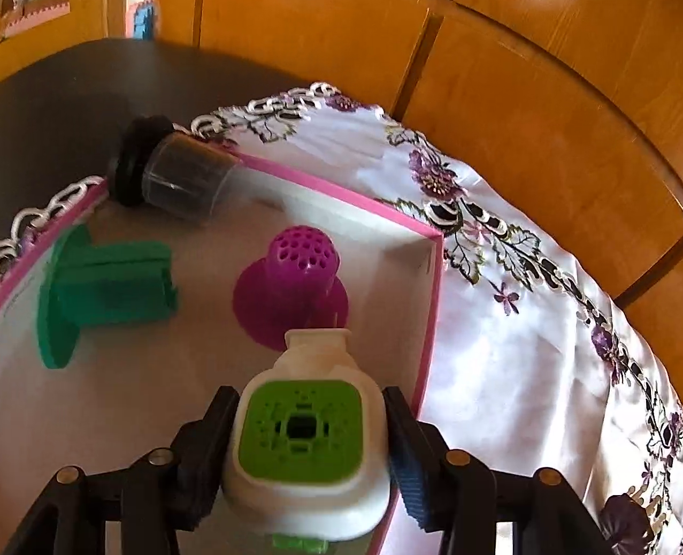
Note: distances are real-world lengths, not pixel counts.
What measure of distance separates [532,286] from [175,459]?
0.262 meters

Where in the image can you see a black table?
(21, 108)

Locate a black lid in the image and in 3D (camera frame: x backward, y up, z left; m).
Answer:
(136, 162), at (-0.139, 0.063, 0.104)

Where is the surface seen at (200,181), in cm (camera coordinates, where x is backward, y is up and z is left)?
(-14.8, 4.9, 6.9)

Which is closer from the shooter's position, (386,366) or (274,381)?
(274,381)

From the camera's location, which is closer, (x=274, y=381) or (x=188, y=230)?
(x=274, y=381)

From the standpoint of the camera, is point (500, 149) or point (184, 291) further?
point (500, 149)

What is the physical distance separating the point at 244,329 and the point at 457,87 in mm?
341

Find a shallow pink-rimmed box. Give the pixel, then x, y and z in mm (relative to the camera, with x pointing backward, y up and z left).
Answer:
(428, 317), at (-145, -18, -39)

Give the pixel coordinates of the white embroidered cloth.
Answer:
[529,333]

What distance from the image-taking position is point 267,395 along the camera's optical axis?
0.092 m

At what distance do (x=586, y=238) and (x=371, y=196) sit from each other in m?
0.291

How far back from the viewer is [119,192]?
0.474 feet

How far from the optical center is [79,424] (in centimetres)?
9.6

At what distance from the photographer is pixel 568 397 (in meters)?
0.183

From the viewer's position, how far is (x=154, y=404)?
11.3 cm

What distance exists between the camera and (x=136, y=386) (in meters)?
0.115

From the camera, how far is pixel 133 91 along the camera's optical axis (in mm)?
280

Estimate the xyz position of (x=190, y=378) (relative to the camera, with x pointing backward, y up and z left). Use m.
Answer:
(-0.125, -0.042, 0.064)

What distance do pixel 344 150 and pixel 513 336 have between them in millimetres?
193

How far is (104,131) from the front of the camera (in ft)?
0.732
